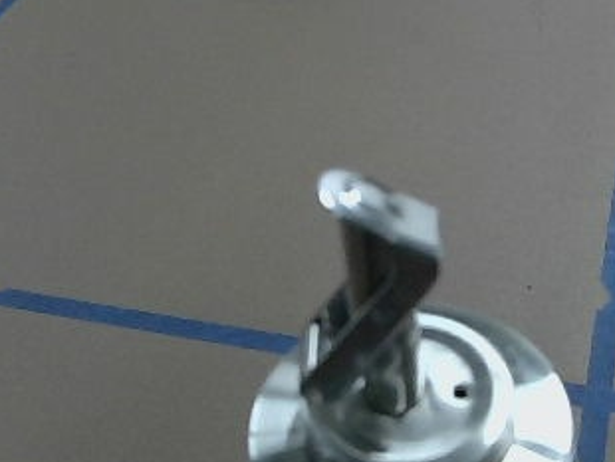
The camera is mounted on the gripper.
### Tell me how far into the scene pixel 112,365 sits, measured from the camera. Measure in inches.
14.8 inches

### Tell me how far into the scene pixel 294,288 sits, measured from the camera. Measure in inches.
15.7 inches

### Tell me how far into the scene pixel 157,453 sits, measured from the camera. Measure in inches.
13.5 inches

